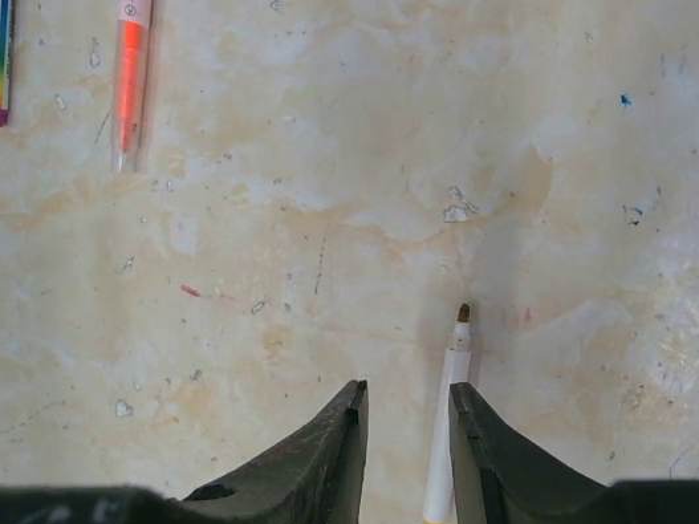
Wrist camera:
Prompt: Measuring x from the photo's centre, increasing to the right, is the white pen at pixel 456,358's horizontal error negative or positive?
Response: Positive

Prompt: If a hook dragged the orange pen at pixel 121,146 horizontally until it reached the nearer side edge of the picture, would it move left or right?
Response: Left

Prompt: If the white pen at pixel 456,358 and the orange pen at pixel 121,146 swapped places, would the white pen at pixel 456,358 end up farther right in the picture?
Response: No

